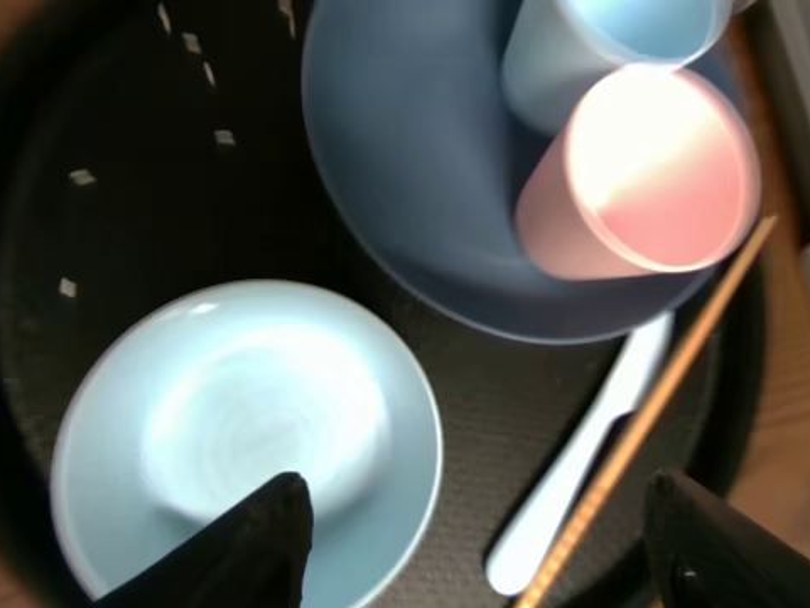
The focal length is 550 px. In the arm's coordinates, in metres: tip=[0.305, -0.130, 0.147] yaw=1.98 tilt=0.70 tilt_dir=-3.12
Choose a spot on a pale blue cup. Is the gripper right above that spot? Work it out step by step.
Pale blue cup: pixel (579, 36)
Spot straight below the gripper: (371, 442)
Error right in the image ≈ 0.057 m
Error up in the image ≈ 0.147 m
Image right, in the arm's axes = (cos(yaw), sin(yaw)) = (cos(1.98), sin(1.98)) = (-0.398, 0.917)
Image up, in the arm's axes = (-sin(yaw), cos(yaw)) = (-0.917, -0.398)
Move = error right * image right + error up * image up = 0.057 * (-0.398, 0.917) + 0.147 * (-0.917, -0.398) = (-0.157, -0.006) m
New position = tip + move = (0.305, -0.130) + (-0.157, -0.006) = (0.148, -0.136) m
Distance to move = sqrt((-0.157)^2 + (-0.006)^2) = 0.157 m
Lined up (within 0.02 m)? 0.157 >= 0.02, so no
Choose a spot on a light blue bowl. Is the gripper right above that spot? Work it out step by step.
Light blue bowl: pixel (260, 382)
Spot straight below the gripper: (371, 442)
Error right in the image ≈ -0.046 m
Error up in the image ≈ 0.023 m
Image right, in the arm's axes = (cos(yaw), sin(yaw)) = (cos(1.98), sin(1.98)) = (-0.398, 0.917)
Image up, in the arm's axes = (-sin(yaw), cos(yaw)) = (-0.917, -0.398)
Move = error right * image right + error up * image up = -0.046 * (-0.398, 0.917) + 0.023 * (-0.917, -0.398) = (-0.003, -0.051) m
New position = tip + move = (0.305, -0.130) + (-0.003, -0.051) = (0.302, -0.181) m
Distance to move = sqrt((-0.003)^2 + (-0.051)^2) = 0.051 m
Lined up (within 0.02 m)? 0.051 >= 0.02, so no
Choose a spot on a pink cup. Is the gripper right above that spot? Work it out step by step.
Pink cup: pixel (638, 203)
Spot straight below the gripper: (371, 442)
Error right in the image ≈ 0.098 m
Error up in the image ≈ 0.098 m
Image right, in the arm's axes = (cos(yaw), sin(yaw)) = (cos(1.98), sin(1.98)) = (-0.398, 0.917)
Image up, in the arm's axes = (-sin(yaw), cos(yaw)) = (-0.917, -0.398)
Move = error right * image right + error up * image up = 0.098 * (-0.398, 0.917) + 0.098 * (-0.917, -0.398) = (-0.129, 0.051) m
New position = tip + move = (0.305, -0.130) + (-0.129, 0.051) = (0.176, -0.079) m
Distance to move = sqrt((-0.129)^2 + 0.051^2) = 0.139 m
Lined up (within 0.02 m)? 0.139 >= 0.02, so no
